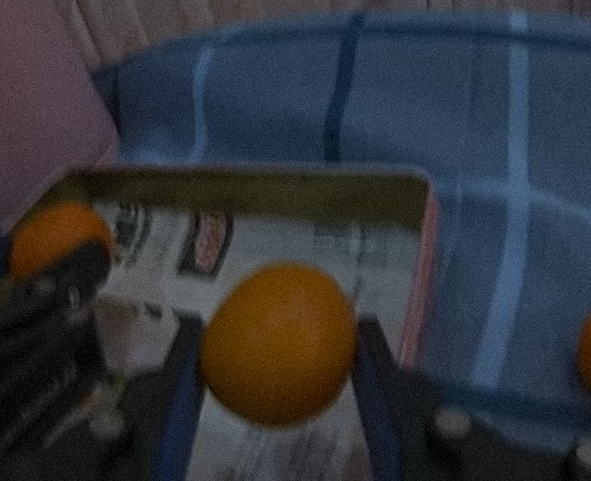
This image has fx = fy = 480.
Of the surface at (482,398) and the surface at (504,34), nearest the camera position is the surface at (482,398).
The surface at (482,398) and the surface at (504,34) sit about 20 centimetres from each other.
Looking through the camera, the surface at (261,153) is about 30 centimetres away.
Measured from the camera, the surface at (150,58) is 35 centimetres away.
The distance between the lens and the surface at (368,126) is 26 centimetres.
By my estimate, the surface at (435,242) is 17 centimetres from the camera.
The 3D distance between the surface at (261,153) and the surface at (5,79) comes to 18 centimetres.
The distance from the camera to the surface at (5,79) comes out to 25 centimetres.
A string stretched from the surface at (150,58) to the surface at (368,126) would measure 20 centimetres.
